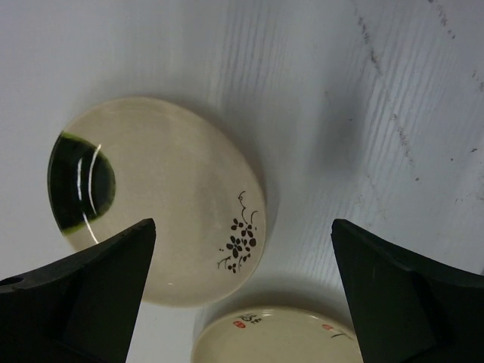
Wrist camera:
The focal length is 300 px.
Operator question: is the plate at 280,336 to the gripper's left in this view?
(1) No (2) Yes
(1) No
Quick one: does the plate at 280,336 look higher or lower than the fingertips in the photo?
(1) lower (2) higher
(1) lower
